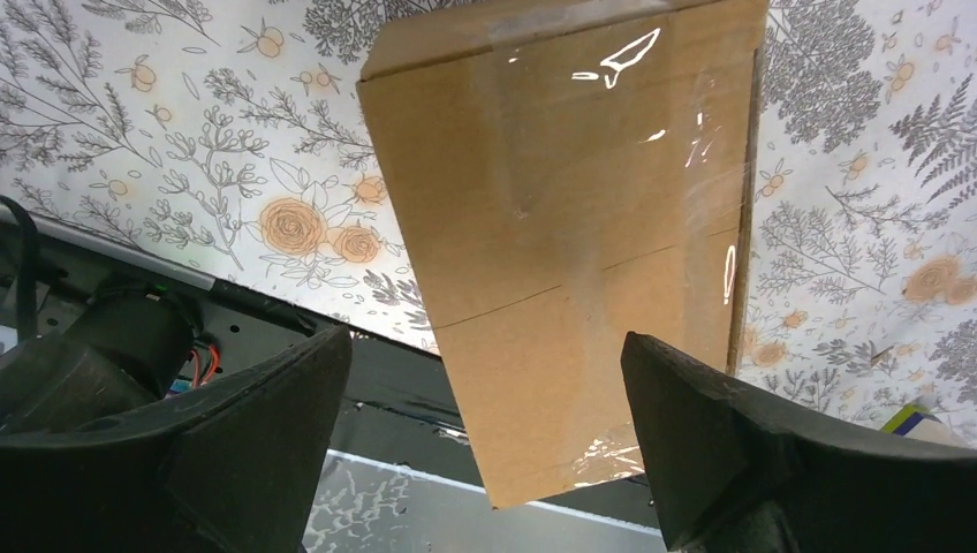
To be level with the box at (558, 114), the gripper must still advance 1.7 inches.
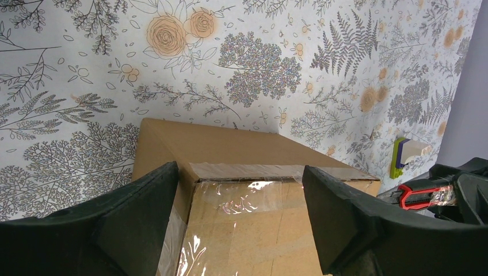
To be level with the box at (229, 159), the gripper must still advance 1.0 inches.
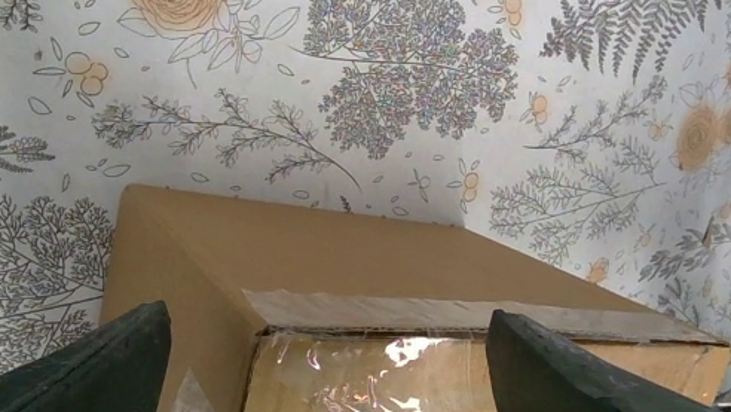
To be level with the box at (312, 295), the gripper must still advance 0.7 inches.
